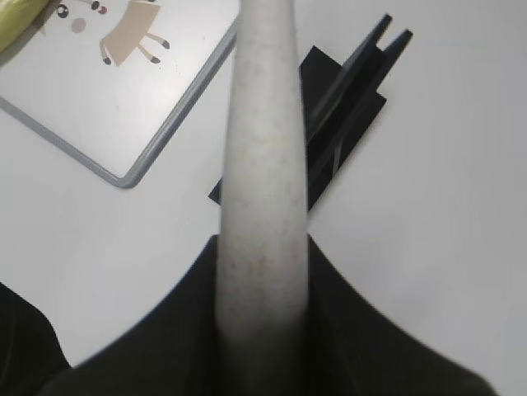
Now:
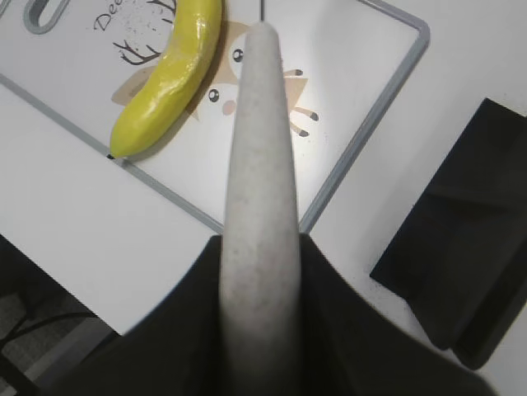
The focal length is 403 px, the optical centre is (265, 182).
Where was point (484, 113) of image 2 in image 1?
[311, 58]
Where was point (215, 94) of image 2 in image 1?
[64, 10]
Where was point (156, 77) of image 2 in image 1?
out of view
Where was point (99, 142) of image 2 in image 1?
out of view
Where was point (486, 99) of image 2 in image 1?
[314, 46]
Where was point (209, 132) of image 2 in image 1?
[57, 49]
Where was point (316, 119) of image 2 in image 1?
[167, 47]
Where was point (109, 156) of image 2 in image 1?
out of view
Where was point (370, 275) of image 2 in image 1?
[209, 196]
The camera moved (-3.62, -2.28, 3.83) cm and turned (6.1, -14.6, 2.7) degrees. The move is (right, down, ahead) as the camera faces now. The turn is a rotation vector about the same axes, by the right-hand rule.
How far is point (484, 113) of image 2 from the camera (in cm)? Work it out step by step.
Match in image 1: (311, 58)
Lens distortion: small
Corrected for the turn = (311, 58) rotated by (-6.1, 14.6, -2.7) degrees = (412, 93)
Shift in x = 412 - 484 = -72 px
Pixels from centre = 412 - 265 = 147 px
Depth = (focal length * move right - pixels from centre * move ahead) / shift = (403 * (-3.62) - 147 * 3.83) / (-72) = (-1458.86 - 563.01) / (-72) = -2021.87 / (-72) = 28.1 cm
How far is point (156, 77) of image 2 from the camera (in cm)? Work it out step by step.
Match in image 1: out of view, so can't triangulate
Depth ~ 31.8 cm
